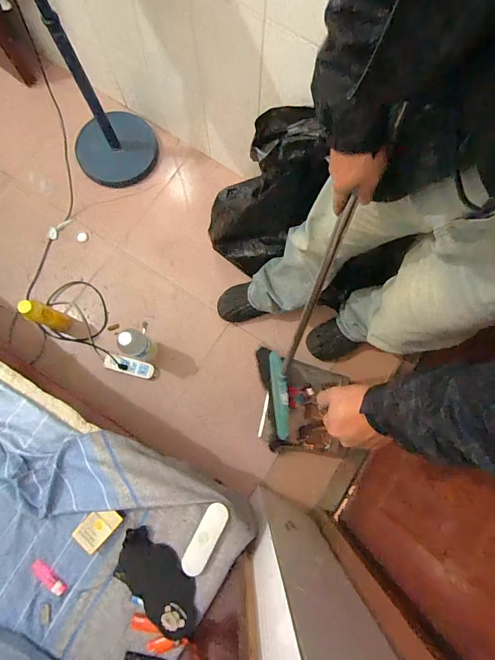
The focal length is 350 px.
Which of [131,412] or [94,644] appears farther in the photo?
[131,412]

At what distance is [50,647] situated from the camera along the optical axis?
2.082ft

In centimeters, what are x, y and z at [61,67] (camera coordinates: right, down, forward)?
(-66.8, -94.5, 126.3)

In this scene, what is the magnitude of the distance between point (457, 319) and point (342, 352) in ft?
1.920

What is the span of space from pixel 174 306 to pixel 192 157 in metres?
0.578

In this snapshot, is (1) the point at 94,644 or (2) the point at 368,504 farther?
(2) the point at 368,504

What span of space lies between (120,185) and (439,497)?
1.314 m

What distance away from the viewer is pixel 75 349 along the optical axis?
1.130 m

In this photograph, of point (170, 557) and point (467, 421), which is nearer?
point (467, 421)

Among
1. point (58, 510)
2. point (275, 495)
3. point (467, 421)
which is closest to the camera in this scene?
point (467, 421)

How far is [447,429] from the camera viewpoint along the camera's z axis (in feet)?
1.206

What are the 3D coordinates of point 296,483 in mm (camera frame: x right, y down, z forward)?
(154, 481, 1099)

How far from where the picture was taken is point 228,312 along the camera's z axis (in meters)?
1.149

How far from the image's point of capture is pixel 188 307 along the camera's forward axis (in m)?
1.187

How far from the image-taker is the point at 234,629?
633 mm

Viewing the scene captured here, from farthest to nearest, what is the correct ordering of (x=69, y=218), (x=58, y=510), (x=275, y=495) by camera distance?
(x=69, y=218), (x=275, y=495), (x=58, y=510)

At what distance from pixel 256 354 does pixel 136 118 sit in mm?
950

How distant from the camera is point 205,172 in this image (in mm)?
1315

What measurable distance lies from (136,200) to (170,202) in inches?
4.70

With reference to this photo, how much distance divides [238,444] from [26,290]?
0.867 m

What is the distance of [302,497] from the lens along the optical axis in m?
1.089

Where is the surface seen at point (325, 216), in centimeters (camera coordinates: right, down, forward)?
(15.7, -23.0, 71.1)

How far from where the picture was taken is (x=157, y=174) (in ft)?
4.214
